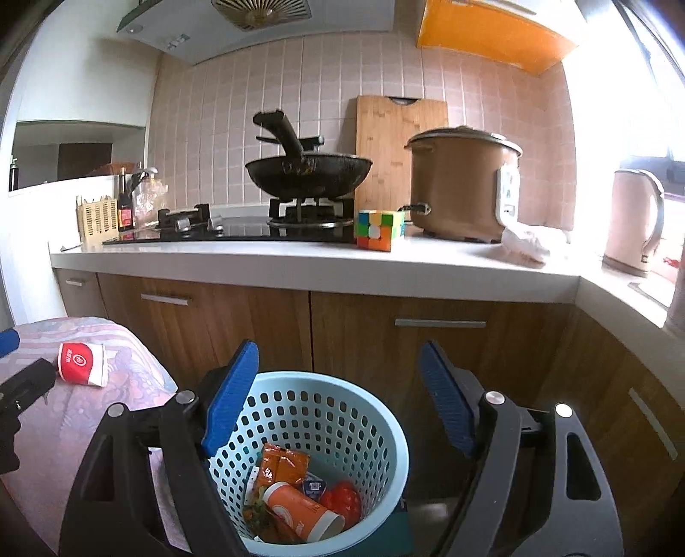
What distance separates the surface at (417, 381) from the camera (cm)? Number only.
41.4
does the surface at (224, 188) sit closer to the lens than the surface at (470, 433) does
No
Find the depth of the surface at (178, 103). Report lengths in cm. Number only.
83.6
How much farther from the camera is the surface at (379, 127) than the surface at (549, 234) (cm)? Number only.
43.5
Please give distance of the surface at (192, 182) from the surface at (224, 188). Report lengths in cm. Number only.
17.9
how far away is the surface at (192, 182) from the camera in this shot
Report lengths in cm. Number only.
95.0
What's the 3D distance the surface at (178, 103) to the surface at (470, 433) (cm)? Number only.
139.5
